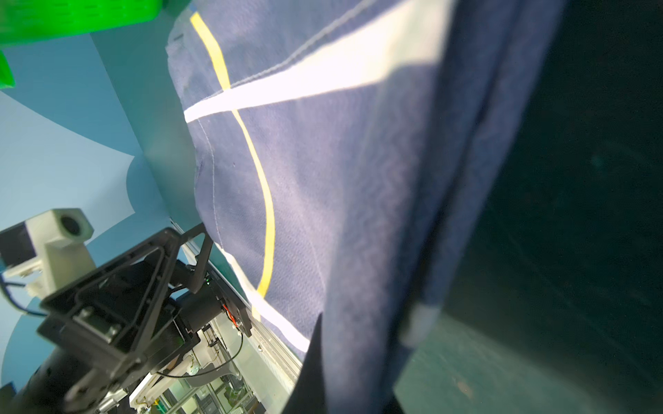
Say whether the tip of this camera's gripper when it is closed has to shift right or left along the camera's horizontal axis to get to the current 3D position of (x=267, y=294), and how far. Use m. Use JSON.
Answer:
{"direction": "left", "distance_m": 0.043}

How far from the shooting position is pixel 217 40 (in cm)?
10.7

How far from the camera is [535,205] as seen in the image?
0.199 feet

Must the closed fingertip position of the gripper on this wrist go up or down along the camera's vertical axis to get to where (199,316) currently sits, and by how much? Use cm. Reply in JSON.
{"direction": "down", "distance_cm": 13.0}

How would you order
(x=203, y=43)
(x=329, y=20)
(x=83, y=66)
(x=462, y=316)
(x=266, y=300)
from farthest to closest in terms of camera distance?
1. (x=83, y=66)
2. (x=266, y=300)
3. (x=203, y=43)
4. (x=462, y=316)
5. (x=329, y=20)

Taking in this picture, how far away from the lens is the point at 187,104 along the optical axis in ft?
0.52

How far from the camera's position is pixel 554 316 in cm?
6.7

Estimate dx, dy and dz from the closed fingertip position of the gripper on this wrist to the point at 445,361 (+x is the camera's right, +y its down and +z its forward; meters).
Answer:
(0.050, 0.015, 0.007)

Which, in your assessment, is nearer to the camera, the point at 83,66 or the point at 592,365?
the point at 592,365

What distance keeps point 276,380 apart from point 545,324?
0.41 metres

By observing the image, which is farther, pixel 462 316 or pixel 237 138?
pixel 237 138

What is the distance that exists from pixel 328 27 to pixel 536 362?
11.5 cm

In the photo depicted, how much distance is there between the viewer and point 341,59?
0.06 m

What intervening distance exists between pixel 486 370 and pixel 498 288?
1.47 inches

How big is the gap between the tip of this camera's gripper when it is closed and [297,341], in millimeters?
62

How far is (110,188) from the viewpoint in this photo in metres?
0.54

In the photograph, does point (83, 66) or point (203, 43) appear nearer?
point (203, 43)

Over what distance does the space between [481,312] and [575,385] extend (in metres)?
0.03

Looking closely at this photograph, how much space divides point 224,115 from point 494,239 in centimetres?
13.2

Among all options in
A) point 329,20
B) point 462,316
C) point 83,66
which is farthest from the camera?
point 83,66

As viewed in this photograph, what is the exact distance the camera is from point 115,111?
0.49 metres

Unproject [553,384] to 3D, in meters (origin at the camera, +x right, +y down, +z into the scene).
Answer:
(0.071, 0.055, 0.074)

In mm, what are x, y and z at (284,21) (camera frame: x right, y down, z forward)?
(-15, -53, 74)

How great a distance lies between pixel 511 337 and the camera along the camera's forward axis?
3.05 inches

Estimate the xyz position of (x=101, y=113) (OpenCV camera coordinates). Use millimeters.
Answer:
(-475, -167, 480)

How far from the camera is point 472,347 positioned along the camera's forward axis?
90mm

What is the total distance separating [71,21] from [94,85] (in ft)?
1.55
